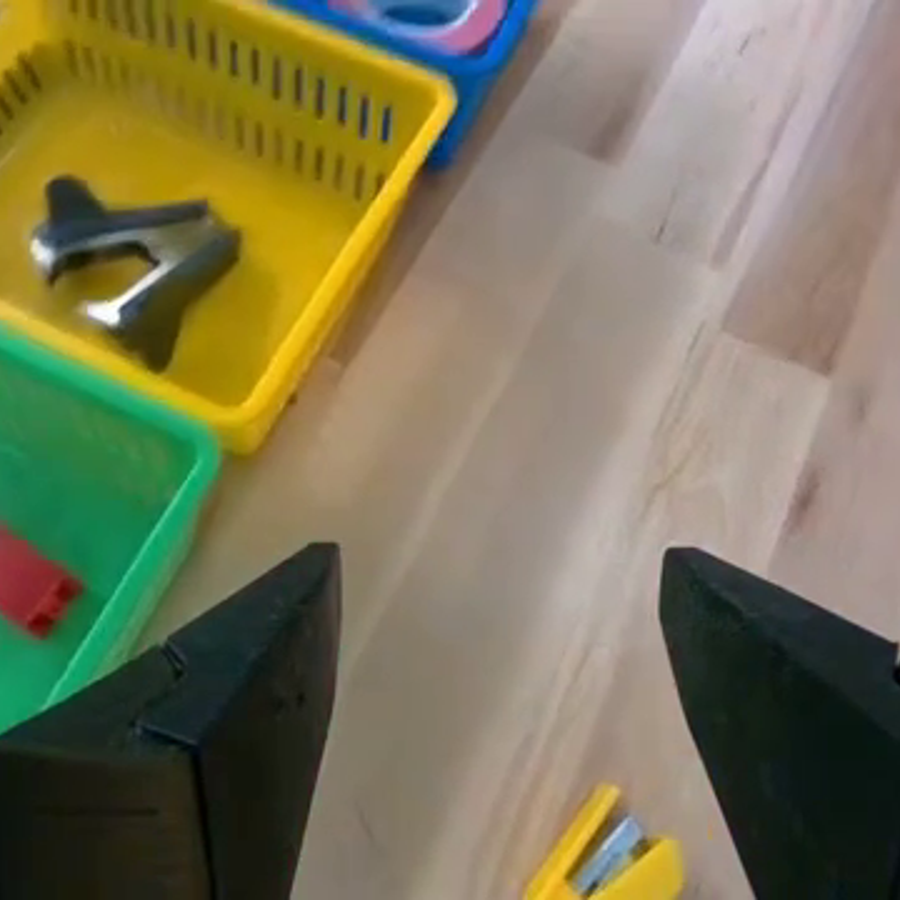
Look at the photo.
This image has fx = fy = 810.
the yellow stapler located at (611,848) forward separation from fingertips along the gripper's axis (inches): 2.1
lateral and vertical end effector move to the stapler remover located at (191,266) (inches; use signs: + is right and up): (-3.2, 1.1)
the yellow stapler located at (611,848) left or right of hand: right
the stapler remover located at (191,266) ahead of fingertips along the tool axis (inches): 5.6
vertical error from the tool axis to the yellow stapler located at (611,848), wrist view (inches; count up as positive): -3.9
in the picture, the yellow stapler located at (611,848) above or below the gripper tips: below
